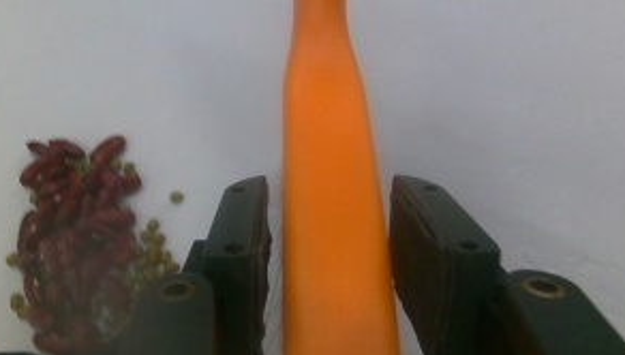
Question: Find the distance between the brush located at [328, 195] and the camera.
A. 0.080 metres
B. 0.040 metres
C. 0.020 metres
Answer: A

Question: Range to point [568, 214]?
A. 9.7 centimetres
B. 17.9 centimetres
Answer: B

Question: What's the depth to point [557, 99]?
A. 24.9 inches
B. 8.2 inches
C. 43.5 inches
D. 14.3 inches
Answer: B

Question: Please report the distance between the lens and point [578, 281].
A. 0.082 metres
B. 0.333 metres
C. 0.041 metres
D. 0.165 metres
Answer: D

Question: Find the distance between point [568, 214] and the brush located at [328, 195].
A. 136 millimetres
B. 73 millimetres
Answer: A

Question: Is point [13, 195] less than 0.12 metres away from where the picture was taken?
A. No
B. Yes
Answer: A

